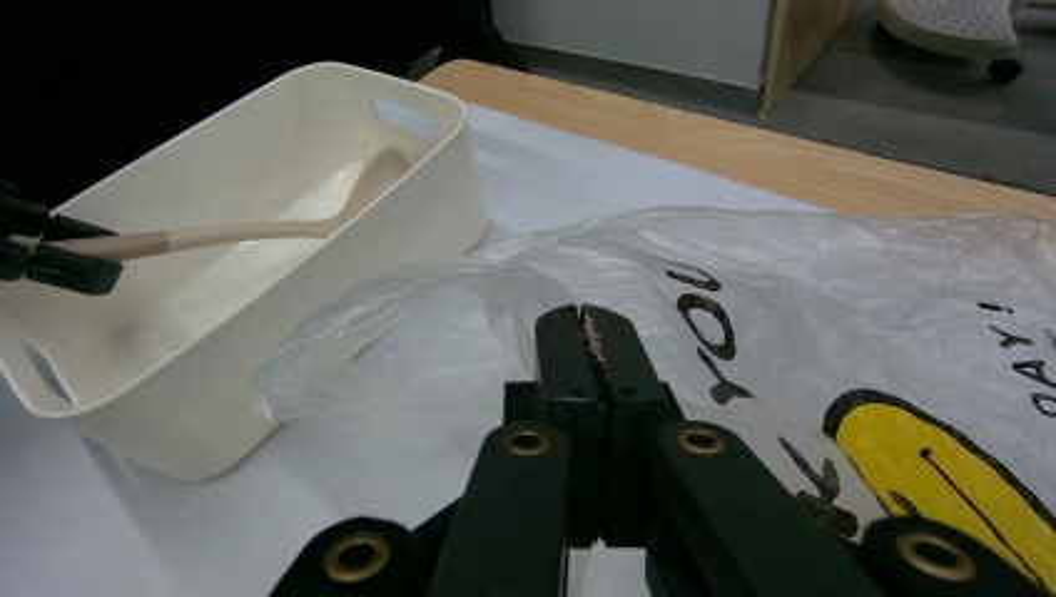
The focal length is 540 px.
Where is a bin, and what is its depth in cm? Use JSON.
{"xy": [374, 235], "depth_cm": 30.0}
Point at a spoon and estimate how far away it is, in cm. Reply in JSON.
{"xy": [250, 230], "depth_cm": 37.1}
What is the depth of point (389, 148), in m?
0.421
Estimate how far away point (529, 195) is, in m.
0.419
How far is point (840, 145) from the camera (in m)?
1.309
